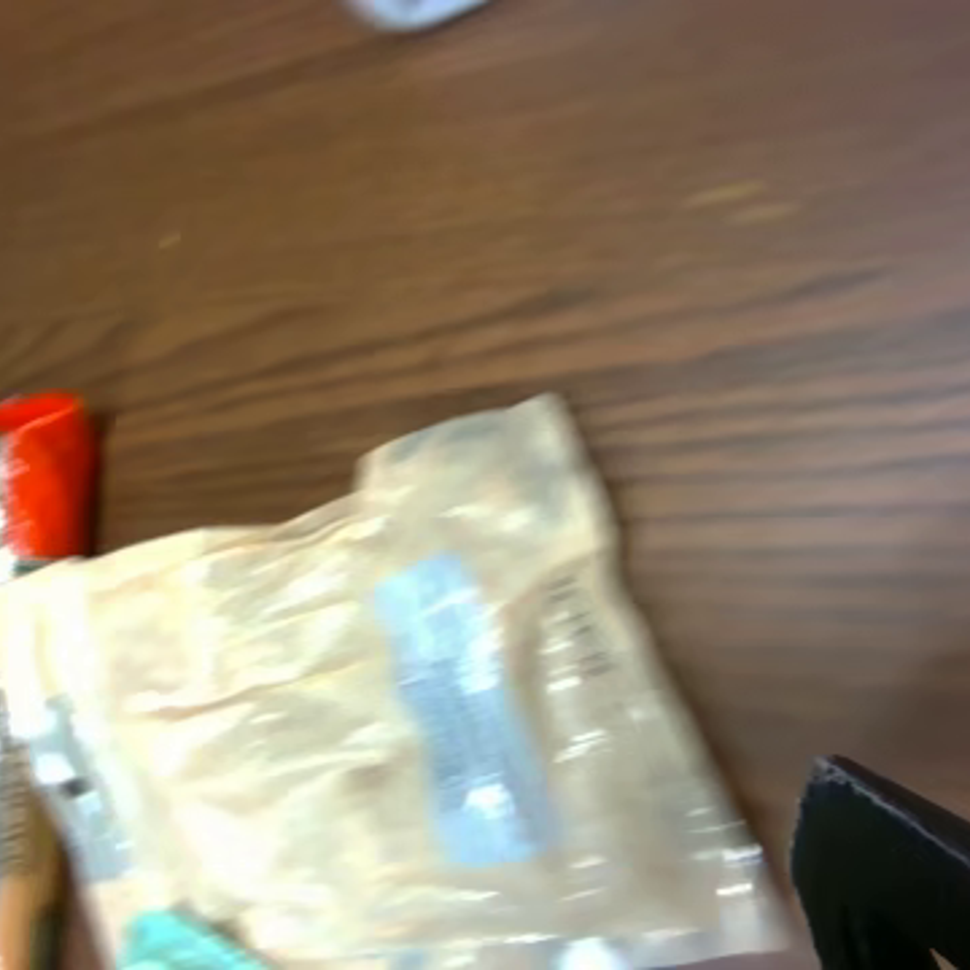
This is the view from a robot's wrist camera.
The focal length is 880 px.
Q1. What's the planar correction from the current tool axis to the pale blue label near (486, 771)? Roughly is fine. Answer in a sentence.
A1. It's 3 cm right and 9 cm down.

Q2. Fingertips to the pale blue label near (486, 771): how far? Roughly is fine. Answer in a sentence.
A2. I'd put it at 14 cm.

